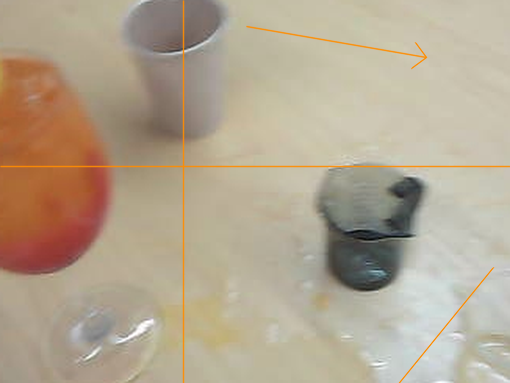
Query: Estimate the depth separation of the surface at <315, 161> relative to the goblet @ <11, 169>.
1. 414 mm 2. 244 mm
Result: 2. 244 mm
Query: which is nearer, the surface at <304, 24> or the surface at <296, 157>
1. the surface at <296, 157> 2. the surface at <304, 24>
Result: 1. the surface at <296, 157>
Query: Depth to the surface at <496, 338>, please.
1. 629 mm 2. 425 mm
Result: 2. 425 mm
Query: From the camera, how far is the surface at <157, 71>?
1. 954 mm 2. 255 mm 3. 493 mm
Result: 3. 493 mm
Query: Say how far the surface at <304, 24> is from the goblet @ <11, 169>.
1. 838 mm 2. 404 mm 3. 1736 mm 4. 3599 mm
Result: 2. 404 mm
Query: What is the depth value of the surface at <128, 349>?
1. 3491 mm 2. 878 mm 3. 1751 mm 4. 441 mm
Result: 4. 441 mm
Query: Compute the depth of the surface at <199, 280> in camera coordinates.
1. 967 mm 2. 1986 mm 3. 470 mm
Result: 3. 470 mm
